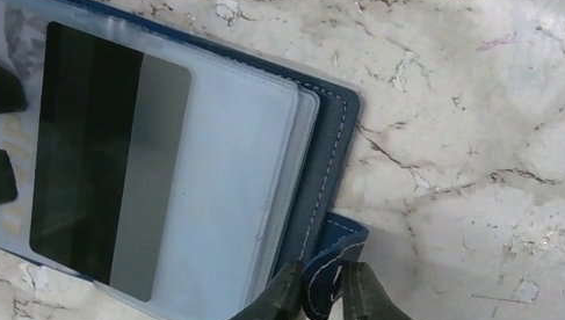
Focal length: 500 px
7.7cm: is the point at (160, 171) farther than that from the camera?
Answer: Yes.
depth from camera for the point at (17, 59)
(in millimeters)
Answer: 186mm.
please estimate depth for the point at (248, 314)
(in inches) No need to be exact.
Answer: 4in.
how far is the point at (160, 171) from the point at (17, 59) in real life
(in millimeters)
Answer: 63mm.
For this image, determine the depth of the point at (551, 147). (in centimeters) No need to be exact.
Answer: 14cm.
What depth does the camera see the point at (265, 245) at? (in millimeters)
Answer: 166mm.
